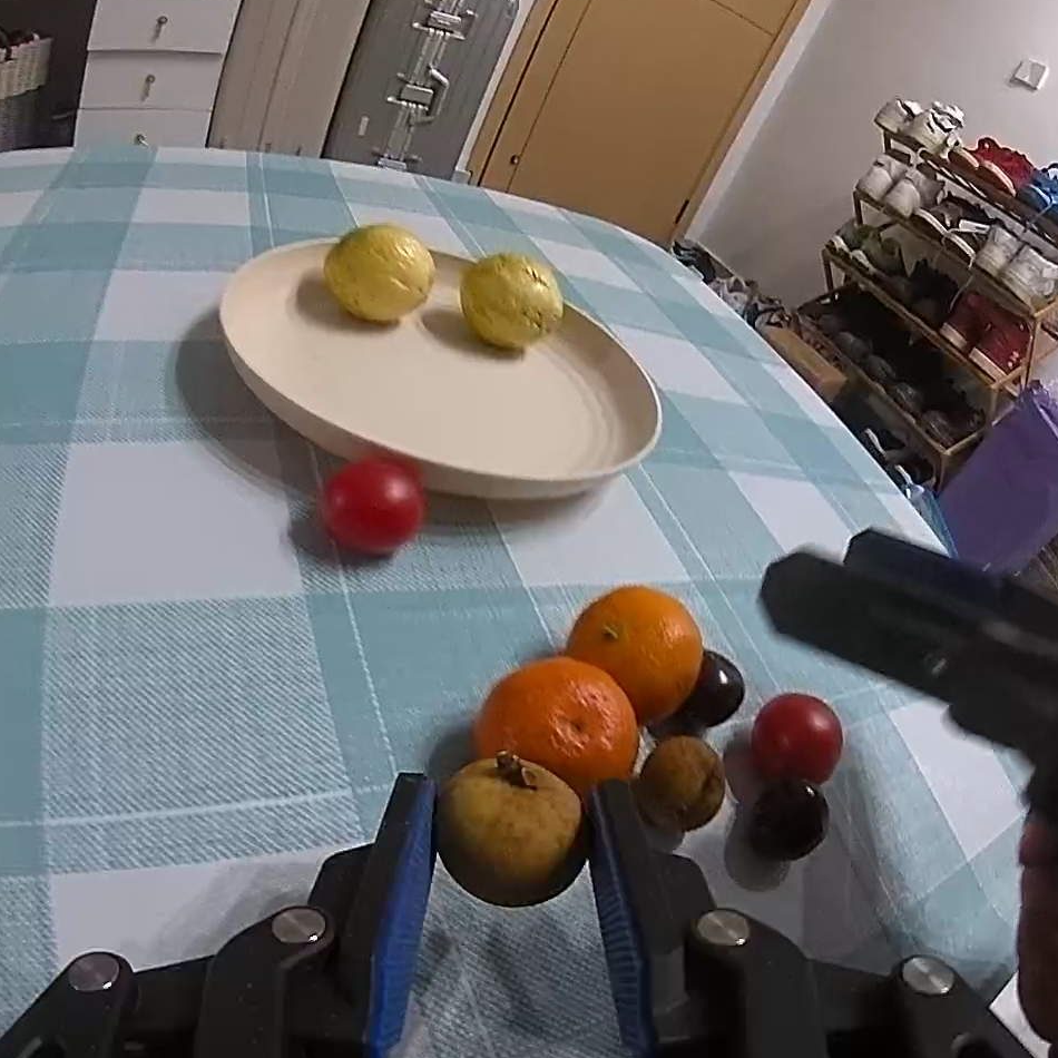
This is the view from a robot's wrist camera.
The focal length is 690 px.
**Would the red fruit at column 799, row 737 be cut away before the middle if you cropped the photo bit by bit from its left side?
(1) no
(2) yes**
1

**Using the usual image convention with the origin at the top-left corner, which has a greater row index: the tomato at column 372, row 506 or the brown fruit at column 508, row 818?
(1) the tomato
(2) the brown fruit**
2

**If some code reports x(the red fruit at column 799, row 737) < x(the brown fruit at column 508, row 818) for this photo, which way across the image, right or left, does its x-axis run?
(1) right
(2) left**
2

